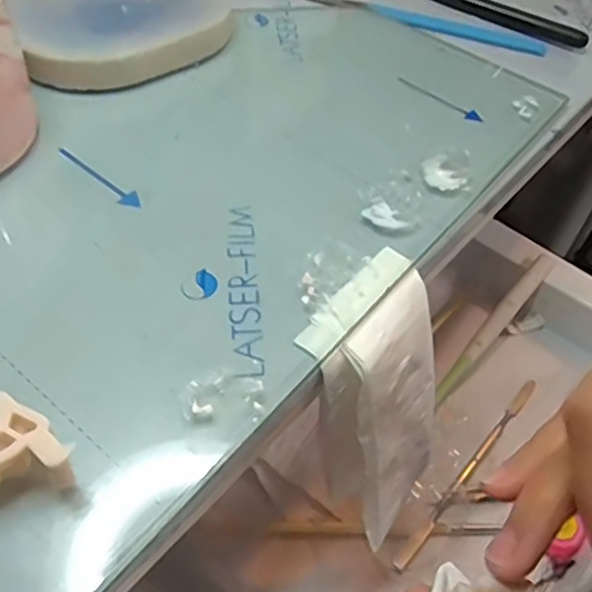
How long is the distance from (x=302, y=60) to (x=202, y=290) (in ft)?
0.509

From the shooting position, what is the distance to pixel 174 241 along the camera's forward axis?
0.240 m

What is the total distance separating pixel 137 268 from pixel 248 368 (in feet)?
0.188

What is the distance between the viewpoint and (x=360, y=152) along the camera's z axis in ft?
0.918

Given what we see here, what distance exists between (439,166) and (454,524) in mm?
201

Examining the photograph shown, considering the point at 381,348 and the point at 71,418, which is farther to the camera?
the point at 381,348

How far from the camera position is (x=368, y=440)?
0.239m

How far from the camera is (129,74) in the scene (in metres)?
0.288

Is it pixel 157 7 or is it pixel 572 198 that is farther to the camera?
pixel 572 198

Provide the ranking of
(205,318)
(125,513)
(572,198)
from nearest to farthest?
(125,513)
(205,318)
(572,198)

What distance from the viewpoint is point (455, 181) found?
267 mm

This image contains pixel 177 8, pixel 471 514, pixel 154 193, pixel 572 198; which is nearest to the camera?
pixel 154 193

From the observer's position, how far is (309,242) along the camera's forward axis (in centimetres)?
24.0

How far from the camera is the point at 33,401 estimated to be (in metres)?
0.194

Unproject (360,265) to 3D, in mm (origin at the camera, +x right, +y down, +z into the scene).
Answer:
(23, -11, 234)

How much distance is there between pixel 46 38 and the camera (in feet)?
0.945

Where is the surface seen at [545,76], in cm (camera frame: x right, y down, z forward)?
(12.8, -11.2, 33.0)

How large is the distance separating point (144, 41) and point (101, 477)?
199mm

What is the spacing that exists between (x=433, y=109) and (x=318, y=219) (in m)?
0.097

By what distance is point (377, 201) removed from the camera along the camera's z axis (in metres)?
0.253

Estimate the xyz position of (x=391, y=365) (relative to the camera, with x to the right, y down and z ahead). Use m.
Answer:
(0.034, 0.025, 0.231)

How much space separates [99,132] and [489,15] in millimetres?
231

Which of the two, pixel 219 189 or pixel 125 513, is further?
pixel 219 189
